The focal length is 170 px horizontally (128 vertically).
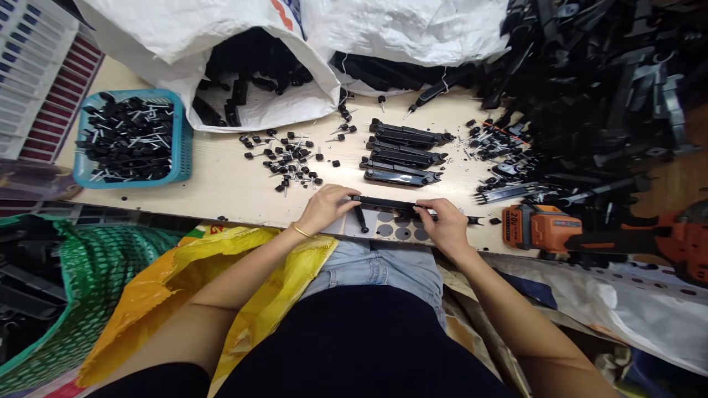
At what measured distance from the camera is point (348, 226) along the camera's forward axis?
36.6 cm

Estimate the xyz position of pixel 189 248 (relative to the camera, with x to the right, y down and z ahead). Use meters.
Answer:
(-0.317, 0.120, 0.337)

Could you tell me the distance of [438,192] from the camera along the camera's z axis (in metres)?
0.376

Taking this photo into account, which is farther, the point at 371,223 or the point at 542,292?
the point at 542,292

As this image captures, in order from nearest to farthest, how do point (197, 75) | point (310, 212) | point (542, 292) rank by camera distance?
point (310, 212)
point (197, 75)
point (542, 292)

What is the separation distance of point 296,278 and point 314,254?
66 millimetres

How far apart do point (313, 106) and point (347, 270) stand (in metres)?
0.446

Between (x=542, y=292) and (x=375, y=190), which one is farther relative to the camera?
(x=542, y=292)

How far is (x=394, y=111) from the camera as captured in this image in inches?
15.65

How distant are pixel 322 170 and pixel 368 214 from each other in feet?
0.531

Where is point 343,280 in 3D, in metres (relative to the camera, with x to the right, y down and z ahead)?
(-0.016, 0.192, 0.319)

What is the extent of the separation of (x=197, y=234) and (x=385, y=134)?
0.527 meters

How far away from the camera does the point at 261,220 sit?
369 millimetres

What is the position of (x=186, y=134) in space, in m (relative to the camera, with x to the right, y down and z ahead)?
(-0.346, -0.184, 0.363)

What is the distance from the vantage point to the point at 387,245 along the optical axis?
0.449 meters

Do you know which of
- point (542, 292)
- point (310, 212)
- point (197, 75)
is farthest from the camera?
point (542, 292)

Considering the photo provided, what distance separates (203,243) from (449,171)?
21.19 inches

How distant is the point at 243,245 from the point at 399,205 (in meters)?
0.347

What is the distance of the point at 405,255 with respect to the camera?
1.397 feet

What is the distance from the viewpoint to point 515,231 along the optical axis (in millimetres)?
341

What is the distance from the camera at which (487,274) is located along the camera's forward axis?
0.253 meters

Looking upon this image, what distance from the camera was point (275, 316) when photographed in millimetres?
317
